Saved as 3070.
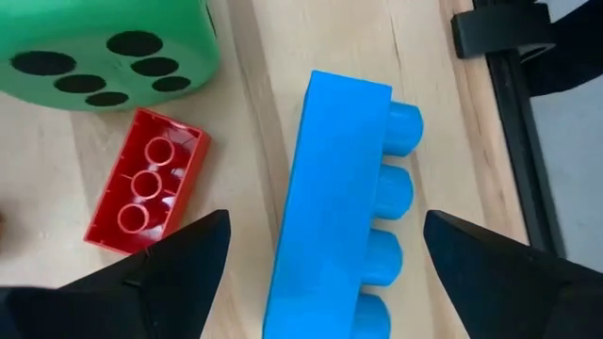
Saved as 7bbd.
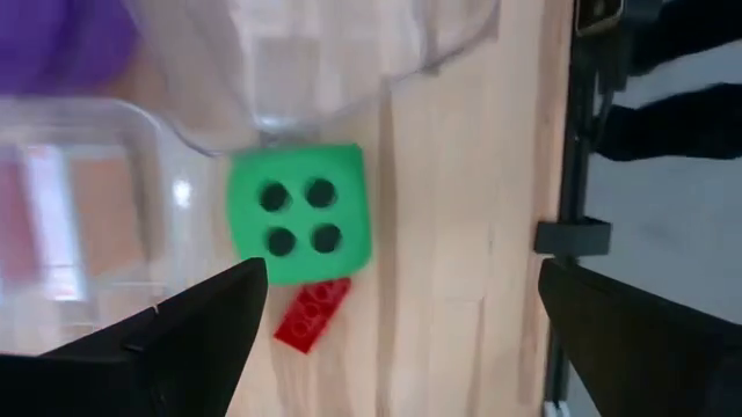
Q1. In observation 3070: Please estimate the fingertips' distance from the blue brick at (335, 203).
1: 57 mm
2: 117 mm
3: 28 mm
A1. 3

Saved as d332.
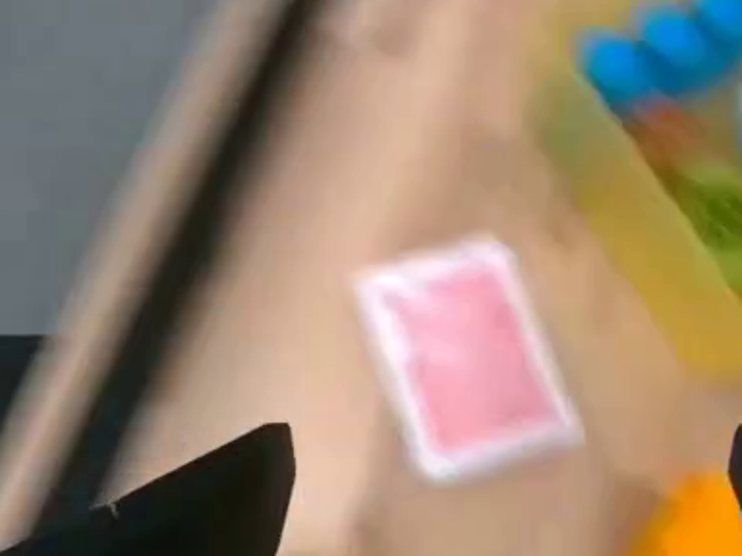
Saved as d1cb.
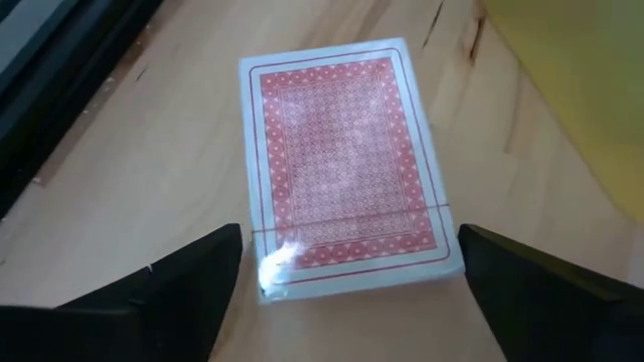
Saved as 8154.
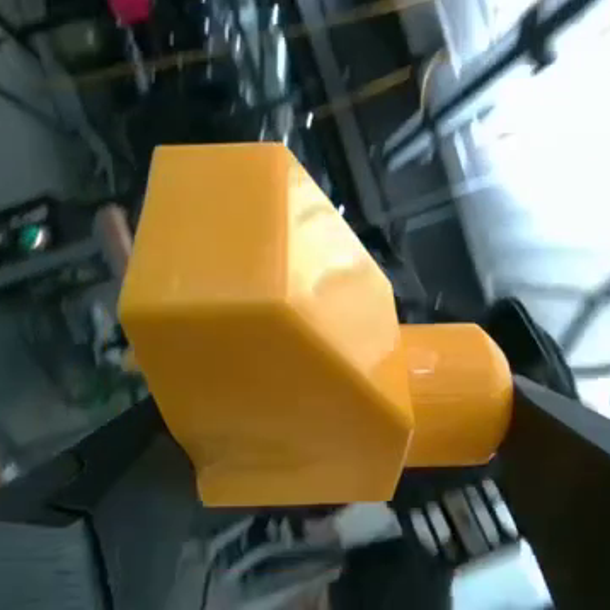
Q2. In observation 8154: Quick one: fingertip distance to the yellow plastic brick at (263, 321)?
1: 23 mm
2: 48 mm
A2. 2

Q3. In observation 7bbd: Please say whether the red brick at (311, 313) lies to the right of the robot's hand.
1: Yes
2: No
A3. 2

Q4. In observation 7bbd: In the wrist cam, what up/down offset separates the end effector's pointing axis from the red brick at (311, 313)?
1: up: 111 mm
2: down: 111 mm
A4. 2

